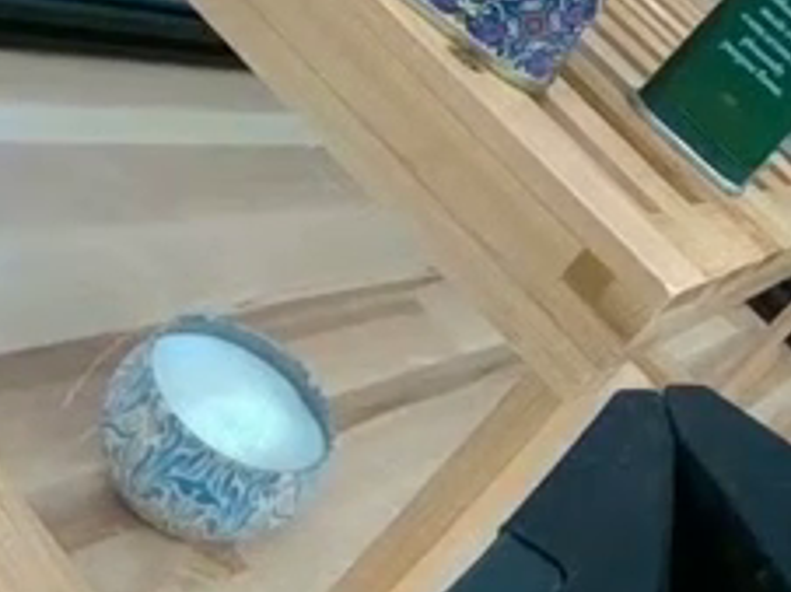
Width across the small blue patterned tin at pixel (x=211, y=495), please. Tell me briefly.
To grasp the small blue patterned tin at pixel (x=211, y=495), the gripper must open about 6.3cm.
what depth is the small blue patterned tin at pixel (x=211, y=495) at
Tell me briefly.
Measured from the camera, the small blue patterned tin at pixel (x=211, y=495) is 29.2cm away.
